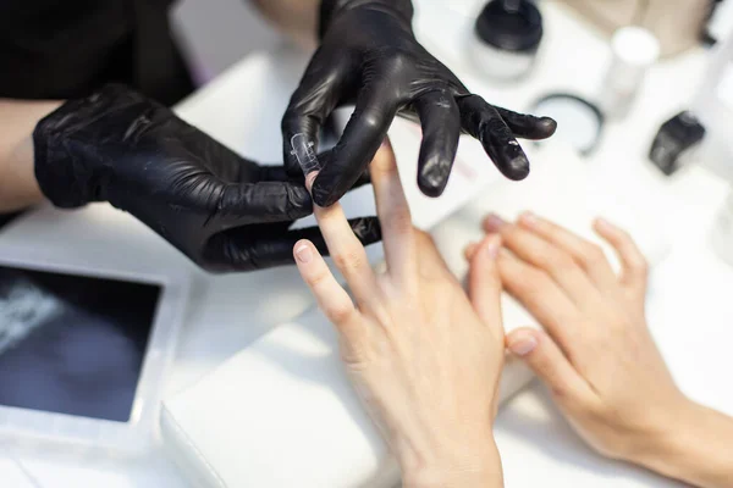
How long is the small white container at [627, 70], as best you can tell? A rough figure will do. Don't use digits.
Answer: Two inches
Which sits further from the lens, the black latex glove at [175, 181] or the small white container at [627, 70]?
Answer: The small white container
